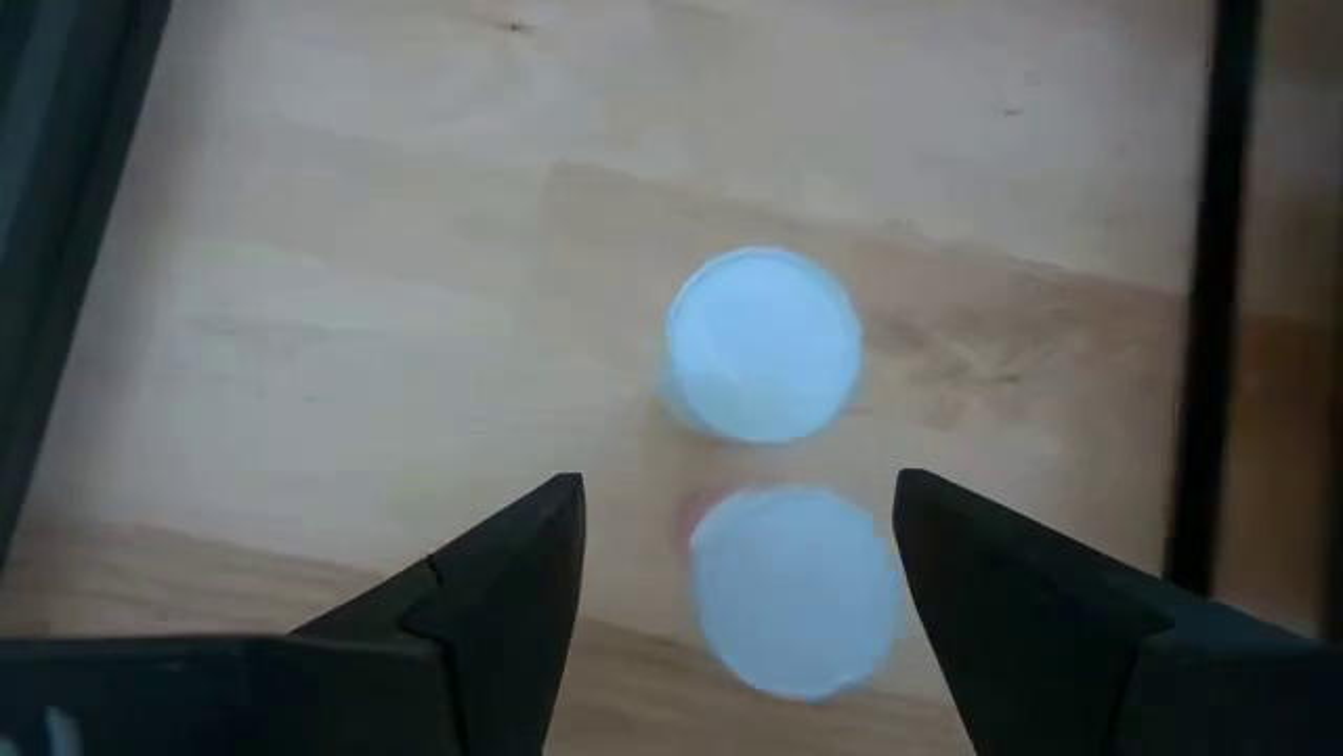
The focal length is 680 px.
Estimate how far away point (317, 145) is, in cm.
15.1
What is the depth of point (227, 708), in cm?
3.6
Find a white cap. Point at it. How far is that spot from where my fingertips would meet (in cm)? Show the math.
Where the fingertips would meet: pixel (740, 503), depth ≈ 11.0 cm
White cap: pixel (800, 586), depth ≈ 8.7 cm
Ahead = object depth - fingertip depth = 8.7 - 11.0 = -2.3 cm
Right of the fingertips ≈ 0.6 cm
Down from the fingertips ≈ 0.7 cm
Distance = √(ahead² + right² + down²) = √((-2.3)² + 0.6² + 0.7²) = 2.5 cm
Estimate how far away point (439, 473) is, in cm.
14.5
